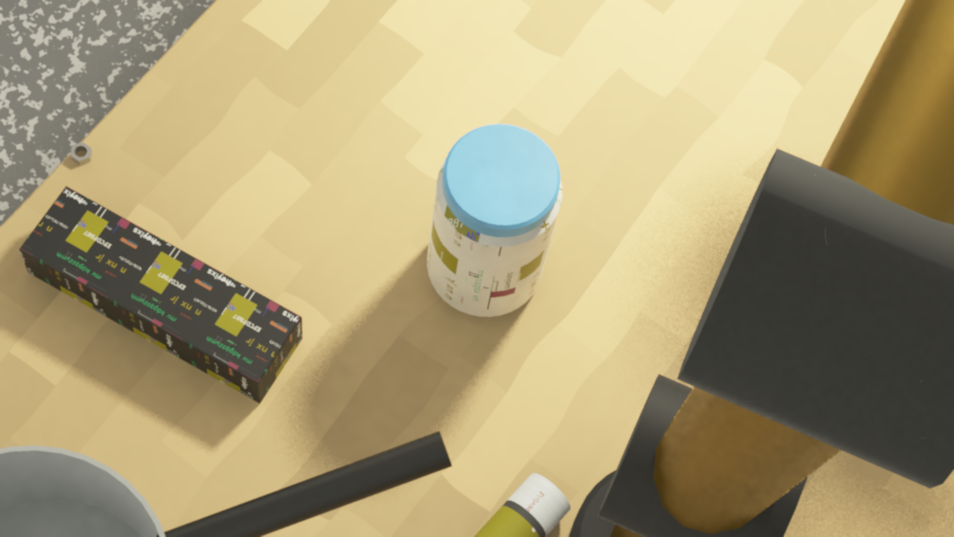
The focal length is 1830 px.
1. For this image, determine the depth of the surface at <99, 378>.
117.5 centimetres.
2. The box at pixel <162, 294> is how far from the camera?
115.9 centimetres.
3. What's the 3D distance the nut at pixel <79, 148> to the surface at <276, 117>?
13.5 centimetres.
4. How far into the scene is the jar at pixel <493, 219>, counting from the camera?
108.8 centimetres.
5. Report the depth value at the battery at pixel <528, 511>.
112.7 centimetres.
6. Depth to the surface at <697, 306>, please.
122.7 centimetres.
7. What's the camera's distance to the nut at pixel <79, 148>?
123.5 centimetres.
